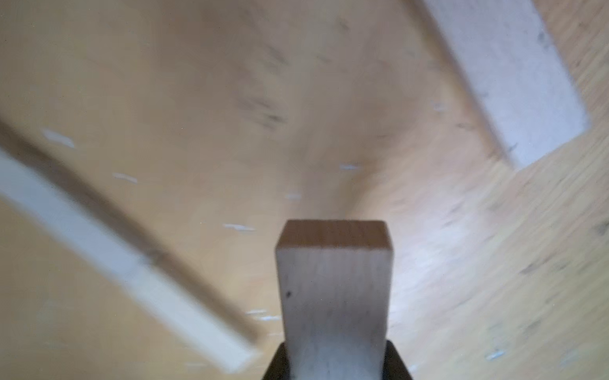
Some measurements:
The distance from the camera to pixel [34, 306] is 9.5 in.
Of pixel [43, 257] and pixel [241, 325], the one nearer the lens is pixel [241, 325].
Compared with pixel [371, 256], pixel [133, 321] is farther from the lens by 5.9 in.
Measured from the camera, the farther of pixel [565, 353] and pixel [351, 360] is pixel [565, 353].
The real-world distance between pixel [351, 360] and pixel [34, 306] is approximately 11.5 in.
